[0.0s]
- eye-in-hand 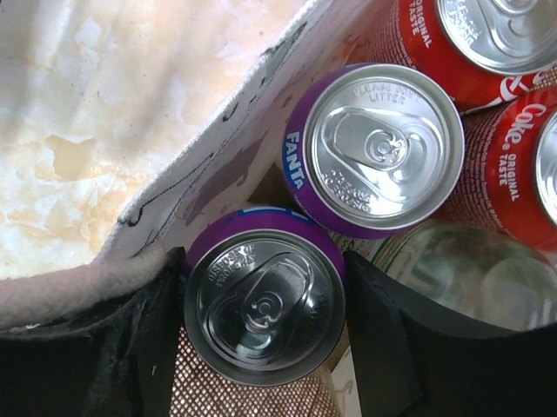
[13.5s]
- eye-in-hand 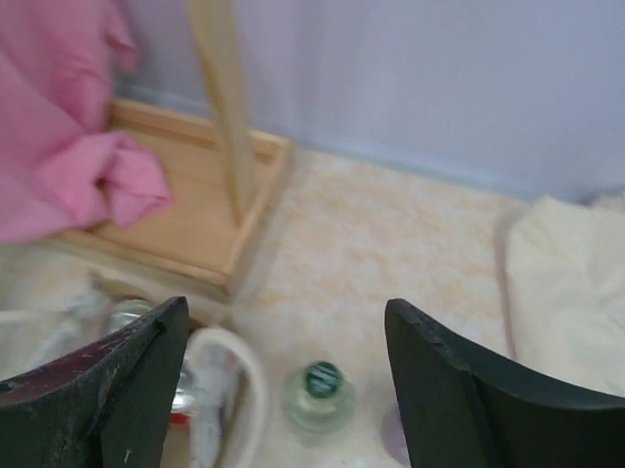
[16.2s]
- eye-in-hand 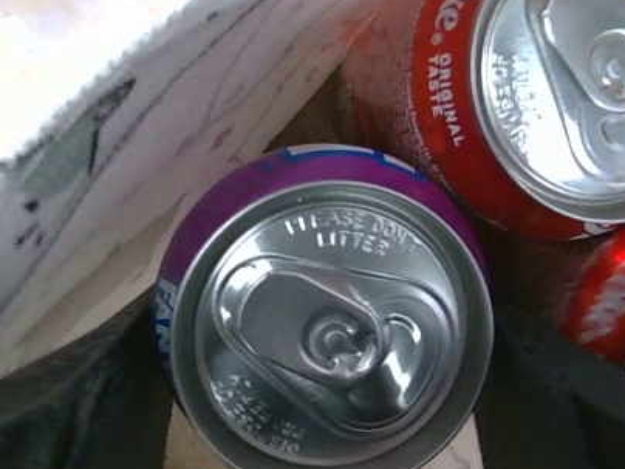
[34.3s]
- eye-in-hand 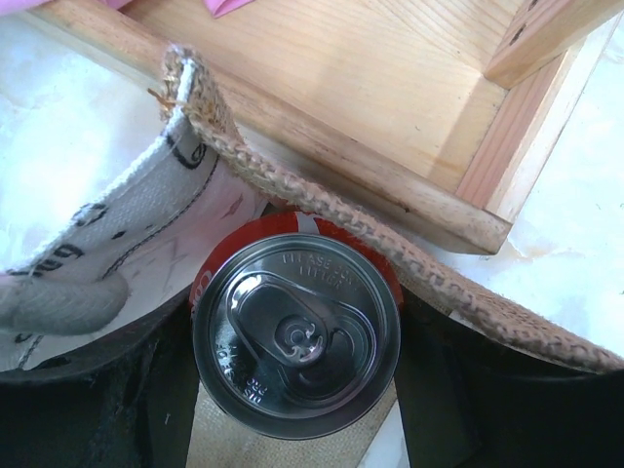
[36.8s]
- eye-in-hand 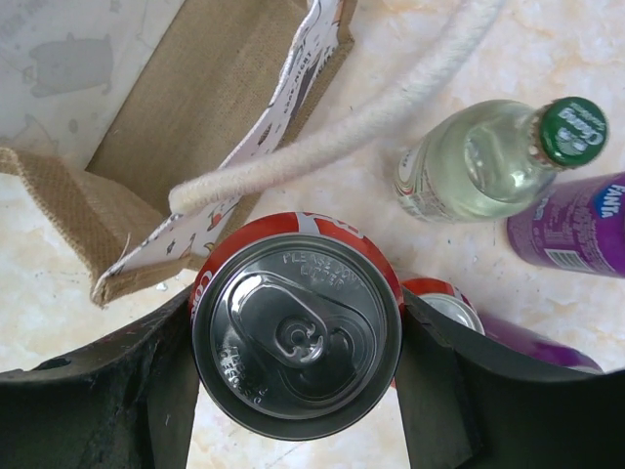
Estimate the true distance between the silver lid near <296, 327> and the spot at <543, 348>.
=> 0.191 m
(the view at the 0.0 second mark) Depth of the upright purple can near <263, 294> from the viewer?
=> 0.113 m
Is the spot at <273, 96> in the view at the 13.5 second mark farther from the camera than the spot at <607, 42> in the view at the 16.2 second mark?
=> yes
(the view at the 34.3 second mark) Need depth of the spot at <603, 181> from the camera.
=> 0.224 m
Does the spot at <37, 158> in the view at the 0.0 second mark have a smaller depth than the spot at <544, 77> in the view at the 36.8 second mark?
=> yes
